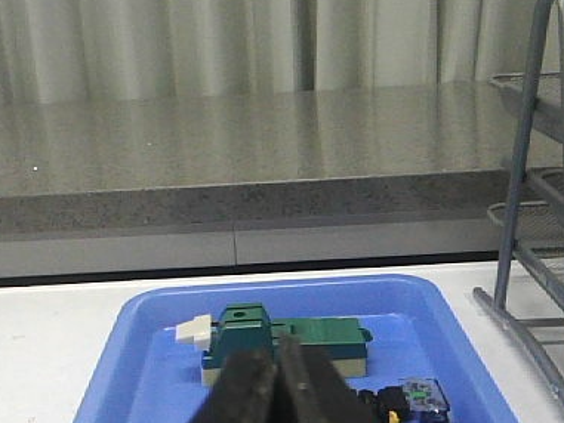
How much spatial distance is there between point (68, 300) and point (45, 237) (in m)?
0.08

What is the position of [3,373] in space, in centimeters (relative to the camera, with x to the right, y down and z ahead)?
(-22.2, 12.9, 57.7)

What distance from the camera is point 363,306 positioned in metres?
0.63

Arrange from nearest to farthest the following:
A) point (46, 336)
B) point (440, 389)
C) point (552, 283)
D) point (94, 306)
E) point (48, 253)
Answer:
1. point (440, 389)
2. point (552, 283)
3. point (46, 336)
4. point (94, 306)
5. point (48, 253)

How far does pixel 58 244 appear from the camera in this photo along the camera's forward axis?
0.74 meters

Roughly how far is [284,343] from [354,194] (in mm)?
610

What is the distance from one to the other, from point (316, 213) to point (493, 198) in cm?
17.7

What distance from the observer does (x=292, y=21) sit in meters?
1.24

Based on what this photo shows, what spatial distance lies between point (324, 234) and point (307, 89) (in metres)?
0.61

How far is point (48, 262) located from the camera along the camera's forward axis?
74.9cm

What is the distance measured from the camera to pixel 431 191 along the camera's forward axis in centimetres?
72.3

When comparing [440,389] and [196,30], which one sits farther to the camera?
[196,30]

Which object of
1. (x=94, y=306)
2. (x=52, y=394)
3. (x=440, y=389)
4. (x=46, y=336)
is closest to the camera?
(x=440, y=389)

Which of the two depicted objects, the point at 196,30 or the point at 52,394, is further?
the point at 196,30

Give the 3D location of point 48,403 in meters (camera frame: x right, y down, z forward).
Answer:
(-0.172, 0.141, 0.531)

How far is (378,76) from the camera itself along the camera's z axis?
4.159 ft

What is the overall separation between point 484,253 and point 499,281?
0.503ft

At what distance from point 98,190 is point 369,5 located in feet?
2.28

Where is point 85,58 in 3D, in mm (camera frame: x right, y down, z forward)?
(-350, -272, 1297)

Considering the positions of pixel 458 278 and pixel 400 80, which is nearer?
pixel 458 278

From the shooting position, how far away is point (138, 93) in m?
1.27

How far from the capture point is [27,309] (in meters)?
0.69

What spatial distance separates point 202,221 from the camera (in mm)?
734
